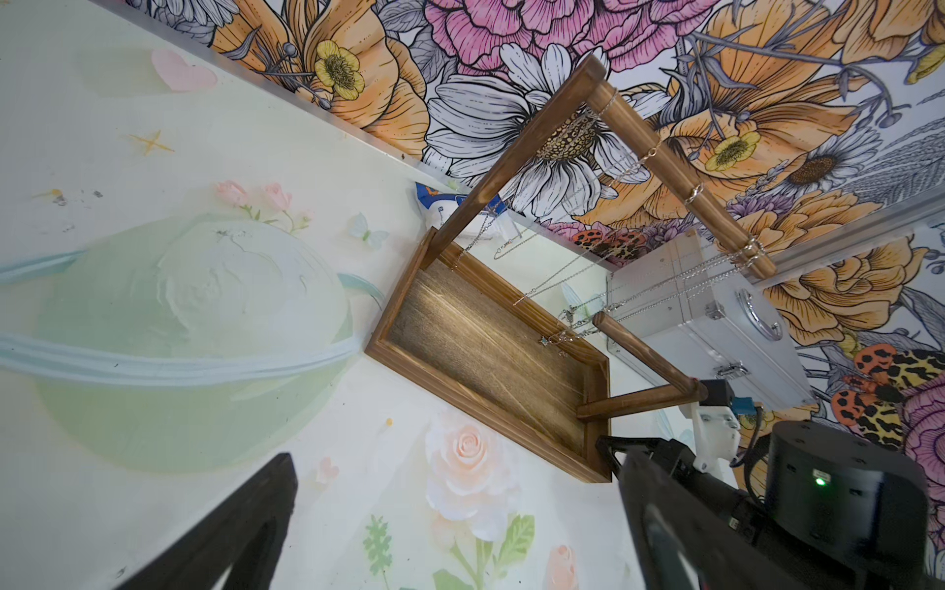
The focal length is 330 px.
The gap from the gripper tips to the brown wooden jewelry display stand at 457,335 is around 28.1cm.
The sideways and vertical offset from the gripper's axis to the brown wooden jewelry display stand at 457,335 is 0.5cm to the left and 12.9cm down.
